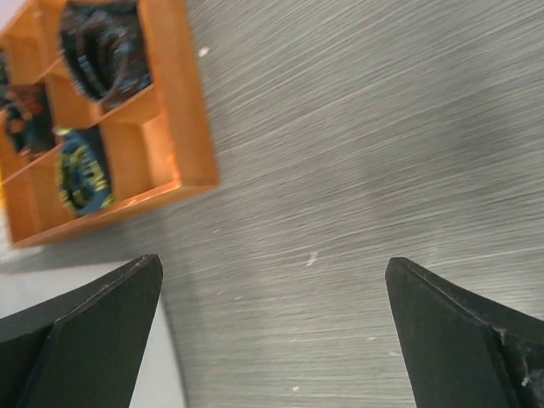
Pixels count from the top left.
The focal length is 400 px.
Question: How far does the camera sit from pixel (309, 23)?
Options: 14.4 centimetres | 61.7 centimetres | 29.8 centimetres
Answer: 29.8 centimetres

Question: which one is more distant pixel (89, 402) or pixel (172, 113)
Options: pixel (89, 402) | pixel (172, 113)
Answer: pixel (172, 113)

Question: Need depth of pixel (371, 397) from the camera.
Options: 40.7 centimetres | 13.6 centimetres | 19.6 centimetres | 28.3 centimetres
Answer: 28.3 centimetres

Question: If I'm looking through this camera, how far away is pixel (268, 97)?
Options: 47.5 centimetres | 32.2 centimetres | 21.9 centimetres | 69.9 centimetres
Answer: 32.2 centimetres

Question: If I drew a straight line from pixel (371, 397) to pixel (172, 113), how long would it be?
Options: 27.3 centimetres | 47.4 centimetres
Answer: 27.3 centimetres

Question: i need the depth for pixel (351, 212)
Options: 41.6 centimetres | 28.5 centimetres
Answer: 28.5 centimetres

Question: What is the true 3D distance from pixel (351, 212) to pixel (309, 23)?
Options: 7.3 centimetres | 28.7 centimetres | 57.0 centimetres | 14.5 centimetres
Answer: 14.5 centimetres

